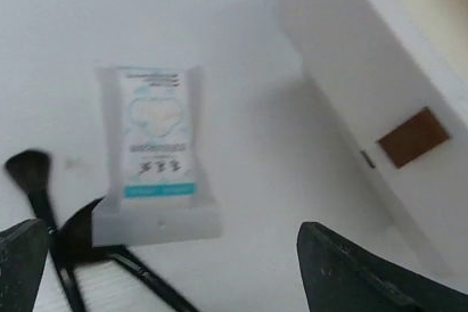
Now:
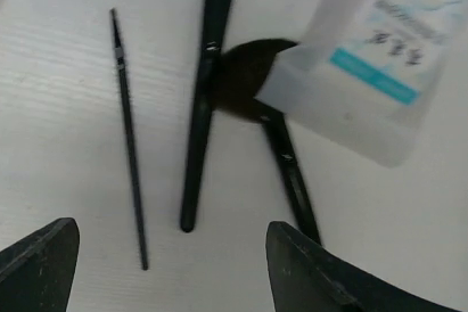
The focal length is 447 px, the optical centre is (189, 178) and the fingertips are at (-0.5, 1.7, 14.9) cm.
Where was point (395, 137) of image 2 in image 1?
[202, 216]
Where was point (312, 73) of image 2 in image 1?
[121, 209]
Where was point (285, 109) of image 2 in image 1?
[120, 242]
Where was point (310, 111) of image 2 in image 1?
[136, 233]
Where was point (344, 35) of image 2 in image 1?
[123, 177]
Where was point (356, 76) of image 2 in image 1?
[148, 196]
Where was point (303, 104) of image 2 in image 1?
[129, 231]
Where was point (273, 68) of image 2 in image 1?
[93, 221]
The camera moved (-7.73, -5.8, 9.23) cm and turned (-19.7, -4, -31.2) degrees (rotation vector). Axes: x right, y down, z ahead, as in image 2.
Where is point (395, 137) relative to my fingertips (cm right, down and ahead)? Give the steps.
In image 1: (202, 216)
Lens distortion: small
Without the rotation = (202, 216) rotated by (19.7, 4, 31.2) degrees = (253, 77)
Disparity in x = 253 - 395 = -142 px
Pixels from centre = 253 - 189 = 64 px
Depth = (focal length * move right - pixels from centre * move ahead) / disparity = (447 * (-7.73) - 64 * 9.23) / (-142) = (-3455.31 - 590.72) / (-142) = -4046.03 / (-142) = 28.5 cm
Right of the camera: about 13.3 cm
Down from the camera: about -2.6 cm
Offset = (right, down, depth) - fingertips = (13.3, -2.6, 28.5) - (-0.5, 1.7, 14.9) = (13.8, -4.3, 13.6) cm
Between the fingers? no
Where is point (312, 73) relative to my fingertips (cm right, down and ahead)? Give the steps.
In image 1: (121, 209)
Lens distortion: small
Without the rotation = (121, 209) rotated by (19.7, 4, 31.2) degrees = (185, 27)
Disparity in x = 185 - 312 = -127 px
Pixels from centre = 185 - 189 = -4 px
Depth = (focal length * move right - pixels from centre * move ahead) / disparity = (447 * (-7.73) - (-4) * 9.23) / (-127) = (-3455.31 - (-36.92)) / (-127) = -3418.39 / (-127) = 26.9 cm
Right of the camera = (x - centre x) * depth / focal length = (312 - 189) * 26.9 / 447 = 7.4 cm
Down from the camera = (y - centre y) * depth / focal length = (73 - 178) * 26.9 / 447 = -6.3 cm
Offset = (right, down, depth) - fingertips = (7.4, -6.3, 26.9) - (-0.5, 1.7, 14.9) = (7.9, -8.0, 12.0) cm
Between the fingers? no
